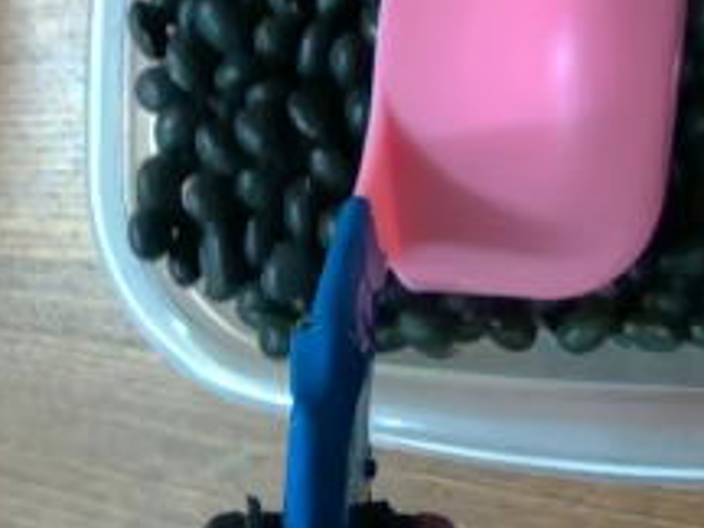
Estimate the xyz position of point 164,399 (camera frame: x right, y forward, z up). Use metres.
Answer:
(-0.046, 0.262, -0.033)

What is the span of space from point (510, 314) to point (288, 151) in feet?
0.145

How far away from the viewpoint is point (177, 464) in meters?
0.261

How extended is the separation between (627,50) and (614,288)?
0.189 ft

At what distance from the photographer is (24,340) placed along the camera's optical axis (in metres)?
0.280

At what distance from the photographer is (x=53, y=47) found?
0.903ft

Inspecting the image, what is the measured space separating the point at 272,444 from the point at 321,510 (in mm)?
170

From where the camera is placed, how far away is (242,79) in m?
0.166

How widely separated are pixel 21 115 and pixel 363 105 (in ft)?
0.494

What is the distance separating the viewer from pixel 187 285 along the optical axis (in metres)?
0.172

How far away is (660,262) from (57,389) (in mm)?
165

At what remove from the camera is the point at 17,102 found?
281mm

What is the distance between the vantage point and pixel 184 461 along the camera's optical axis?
0.260m

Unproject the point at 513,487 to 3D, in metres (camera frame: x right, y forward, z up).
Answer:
(0.034, 0.227, -0.046)

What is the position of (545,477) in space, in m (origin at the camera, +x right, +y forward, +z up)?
(0.040, 0.225, -0.044)

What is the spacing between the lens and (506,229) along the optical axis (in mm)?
138

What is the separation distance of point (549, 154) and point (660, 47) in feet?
0.067

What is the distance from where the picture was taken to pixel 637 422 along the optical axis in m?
0.149
